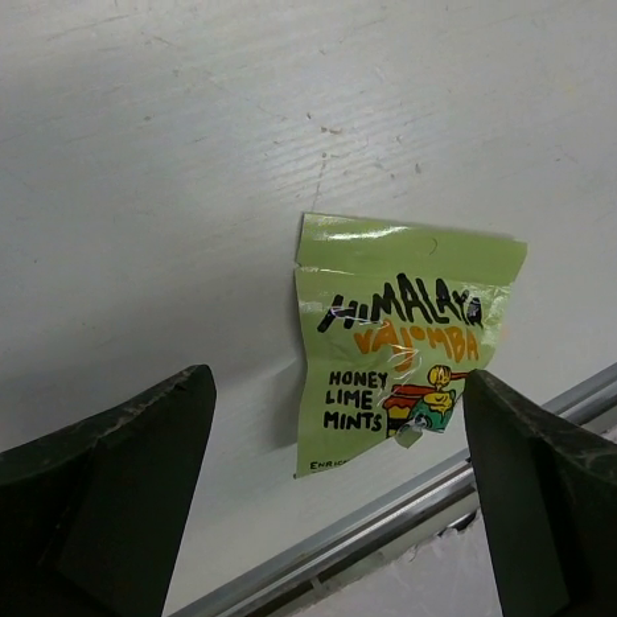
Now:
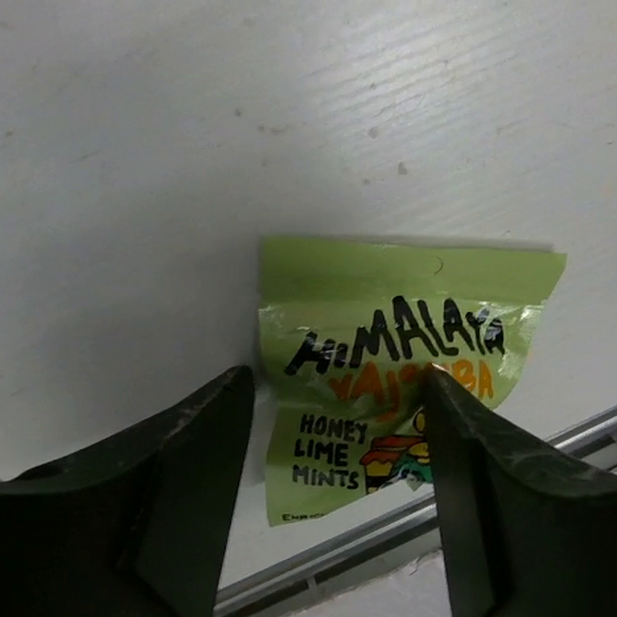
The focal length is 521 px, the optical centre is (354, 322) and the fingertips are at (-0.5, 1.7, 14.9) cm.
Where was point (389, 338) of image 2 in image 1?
[397, 304]
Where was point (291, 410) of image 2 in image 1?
[320, 367]
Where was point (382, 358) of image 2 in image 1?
[395, 317]
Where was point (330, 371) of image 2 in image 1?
[355, 327]
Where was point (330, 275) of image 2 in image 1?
[353, 250]
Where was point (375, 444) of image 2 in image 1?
[395, 391]
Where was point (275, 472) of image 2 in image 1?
[308, 420]
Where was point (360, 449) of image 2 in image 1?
[382, 395]
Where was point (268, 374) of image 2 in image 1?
[302, 332]
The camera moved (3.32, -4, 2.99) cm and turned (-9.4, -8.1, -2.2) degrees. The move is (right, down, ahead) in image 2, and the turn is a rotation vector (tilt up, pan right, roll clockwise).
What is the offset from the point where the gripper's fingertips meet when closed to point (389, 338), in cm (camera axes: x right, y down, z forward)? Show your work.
Match in image 1: (397, 304)
Lens distortion: small
With the camera's turn undone = (397, 304) rotated by (9.4, 8.1, 2.2) degrees = (477, 219)
Shift in y = 219 - 338 = -119 px
Pixels from centre = 219 - 322 = -103 px
Depth = (focal length * move down - pixels from centre * move ahead) / shift = (521 * (-4) - (-103) * 2.99) / (-119) = (-2084 - (-307.97)) / (-119) = -1776.03 / (-119) = 14.9 cm
Right of the camera = (x - centre x) * depth / focal length = (389 - 354) * 14.9 / 521 = 1.0 cm
Down from the camera = (y - centre y) * depth / focal length = (338 - 322) * 14.9 / 521 = 0.5 cm
From the fingertips = (right, down, depth) - fingertips = (1.0, 0.5, 14.9) - (-0.5, 1.7, 14.9) = (1.5, -1.2, 0.0) cm
If I closed now, would that point be between the fingertips? maybe
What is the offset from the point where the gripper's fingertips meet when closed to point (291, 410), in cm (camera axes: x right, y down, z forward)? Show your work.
Match in image 1: (320, 367)
Lens distortion: small
With the camera's turn undone = (320, 367) rotated by (9.4, 8.1, 2.2) degrees = (394, 281)
Shift in y = 281 - 410 = -129 px
Pixels from centre = 281 - 322 = -41 px
Depth = (focal length * move down - pixels from centre * move ahead) / shift = (521 * (-4) - (-41) * 2.99) / (-129) = (-2084 - (-122.59)) / (-129) = -1961.41 / (-129) = 15.2 cm
Right of the camera = (x - centre x) * depth / focal length = (291 - 354) * 15.2 / 521 = -1.8 cm
Down from the camera = (y - centre y) * depth / focal length = (410 - 322) * 15.2 / 521 = 2.6 cm
From the fingertips = (right, down, depth) - fingertips = (-1.8, 2.6, 15.2) - (-0.5, 1.7, 14.9) = (-1.3, 0.9, 0.3) cm
If I closed now, would that point be between the fingertips? yes
